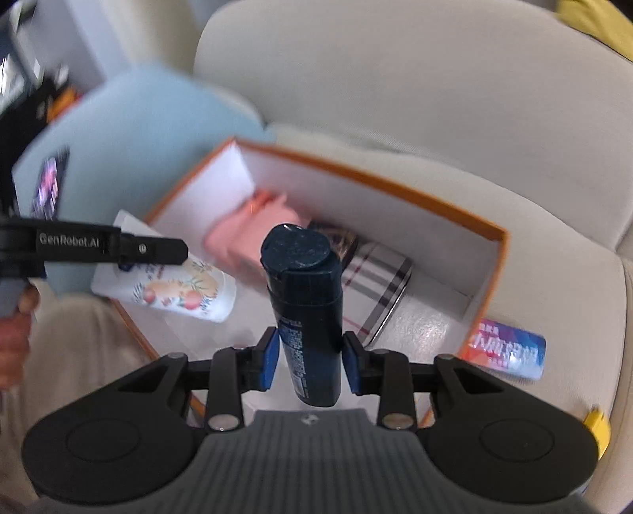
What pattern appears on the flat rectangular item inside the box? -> It has a plaid pattern of dark lines on a pale background.
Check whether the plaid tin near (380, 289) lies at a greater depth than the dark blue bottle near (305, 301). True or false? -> true
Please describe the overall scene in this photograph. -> A black two-fingered gripper holds a dark, capped cylindrical container above an open white box with an orange rim. The box rests on a pale seat and contains a pink item and a plaid item, while another gripper on the left holds a white printed container. A light blue cushion and a colourful printed pack are also visible on the seat.
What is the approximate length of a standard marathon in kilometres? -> A standard marathon is approximately 42.2 kilometres long.
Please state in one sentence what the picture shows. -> The picture shows two black grippers handling containers over an open box on a light-coloured seat.
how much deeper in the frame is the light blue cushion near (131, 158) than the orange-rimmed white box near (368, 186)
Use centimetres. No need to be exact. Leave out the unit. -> 9
